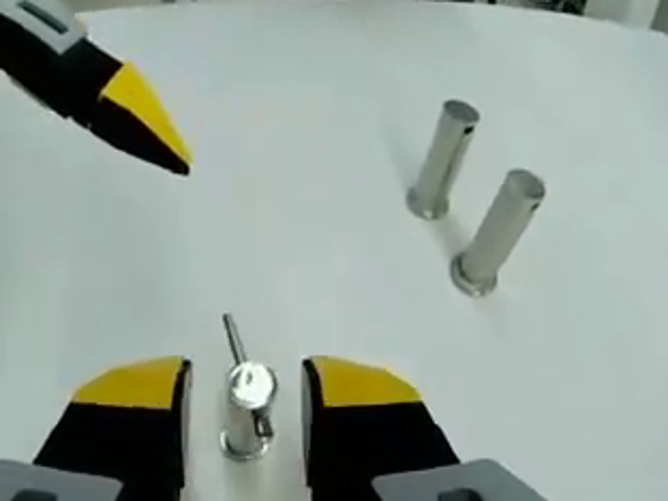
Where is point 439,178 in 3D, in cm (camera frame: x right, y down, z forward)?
(5.7, -3.6, 23.7)

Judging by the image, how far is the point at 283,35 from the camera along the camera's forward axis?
14.78 inches

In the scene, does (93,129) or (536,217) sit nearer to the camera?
(93,129)

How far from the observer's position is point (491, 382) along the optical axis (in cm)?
19.6

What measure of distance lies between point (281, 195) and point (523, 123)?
220 mm

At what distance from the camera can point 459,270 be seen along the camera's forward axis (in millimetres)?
228

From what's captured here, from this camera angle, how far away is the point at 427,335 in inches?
8.15

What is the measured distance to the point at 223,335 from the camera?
0.621 feet

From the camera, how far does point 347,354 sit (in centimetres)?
19.5

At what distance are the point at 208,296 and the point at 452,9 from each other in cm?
47.5

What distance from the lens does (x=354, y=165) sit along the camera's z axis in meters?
0.273

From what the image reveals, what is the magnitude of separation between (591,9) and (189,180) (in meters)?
3.488

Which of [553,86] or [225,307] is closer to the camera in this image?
[225,307]

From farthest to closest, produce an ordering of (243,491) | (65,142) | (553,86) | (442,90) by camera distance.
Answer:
(553,86), (442,90), (65,142), (243,491)

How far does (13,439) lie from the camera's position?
0.136 metres

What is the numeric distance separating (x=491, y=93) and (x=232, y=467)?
0.344 meters

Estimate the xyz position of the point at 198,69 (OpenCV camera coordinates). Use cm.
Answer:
(-10.3, -14.0, 31.9)

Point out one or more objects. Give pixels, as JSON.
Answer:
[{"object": "thin cotter pin", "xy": [234, 339]}]
